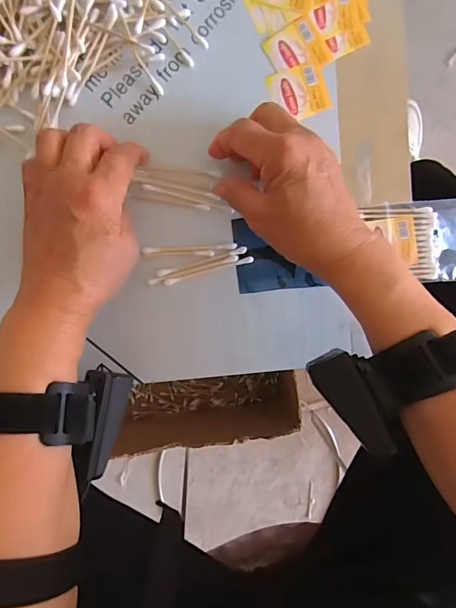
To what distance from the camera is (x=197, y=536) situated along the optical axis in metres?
0.818

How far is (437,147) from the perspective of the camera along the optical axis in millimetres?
814

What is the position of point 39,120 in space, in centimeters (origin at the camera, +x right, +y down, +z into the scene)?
(-14.0, -13.7, 31.4)

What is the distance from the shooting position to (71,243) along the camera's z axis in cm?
25.6

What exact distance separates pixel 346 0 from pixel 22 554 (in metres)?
0.424

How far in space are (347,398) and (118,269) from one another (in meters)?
0.168

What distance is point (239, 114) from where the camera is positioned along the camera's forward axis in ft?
1.072

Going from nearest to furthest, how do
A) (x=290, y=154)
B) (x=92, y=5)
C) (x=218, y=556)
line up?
(x=290, y=154), (x=92, y=5), (x=218, y=556)

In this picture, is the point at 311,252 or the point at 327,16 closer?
the point at 311,252

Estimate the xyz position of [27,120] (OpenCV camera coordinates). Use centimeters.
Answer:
(-14.7, -13.5, 31.0)

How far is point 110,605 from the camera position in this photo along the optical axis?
1.012 ft

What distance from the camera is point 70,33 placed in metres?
0.293

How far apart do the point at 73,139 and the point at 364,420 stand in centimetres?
25.9

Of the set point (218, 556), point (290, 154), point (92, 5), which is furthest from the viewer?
point (218, 556)

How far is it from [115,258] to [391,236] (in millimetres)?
215

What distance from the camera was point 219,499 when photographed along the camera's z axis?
82.6cm

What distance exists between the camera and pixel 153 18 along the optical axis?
313mm

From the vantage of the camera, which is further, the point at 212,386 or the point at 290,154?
the point at 212,386

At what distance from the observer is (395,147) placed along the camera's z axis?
0.341m

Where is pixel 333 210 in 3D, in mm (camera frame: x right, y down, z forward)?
(66, -59, 266)

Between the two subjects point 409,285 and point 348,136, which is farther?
point 348,136

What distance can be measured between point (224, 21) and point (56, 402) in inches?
11.75

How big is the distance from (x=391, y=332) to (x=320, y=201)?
3.56 inches
